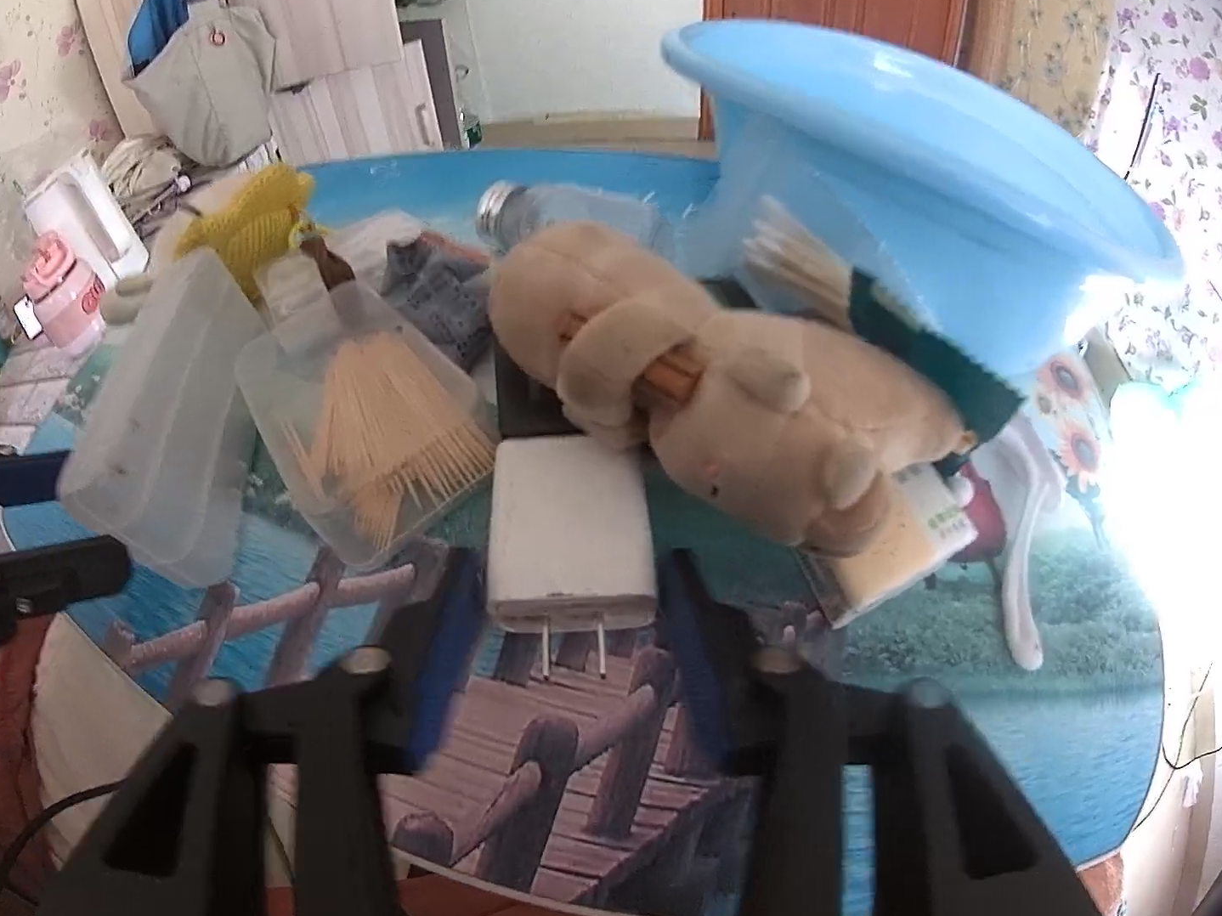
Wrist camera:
**To bring the camera into contact with one of the tan plush toy at (786, 421) or the small bottle at (512, 213), which needs more travel?**
the small bottle

**Counting items across the picture from one side, which side, right or left, should you count from for the small bottle at (512, 213) to be counted before the tan plush toy at (786, 421)?**
left

**If a push sent the tan plush toy at (786, 421) sliding toward the small bottle at (512, 213), which direction would it head from the camera's viewpoint, left or right?**
left

